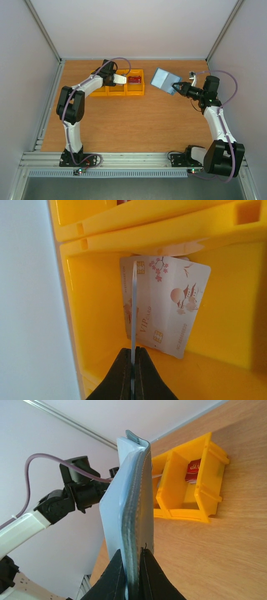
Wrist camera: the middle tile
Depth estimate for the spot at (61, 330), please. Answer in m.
0.34 metres
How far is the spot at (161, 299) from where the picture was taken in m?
0.15 metres
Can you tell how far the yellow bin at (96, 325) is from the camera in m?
0.15 metres
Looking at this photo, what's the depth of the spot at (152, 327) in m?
0.16 metres
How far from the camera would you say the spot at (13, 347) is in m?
0.28 metres
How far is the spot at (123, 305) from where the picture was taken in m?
0.18 metres
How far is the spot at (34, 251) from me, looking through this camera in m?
0.29 metres
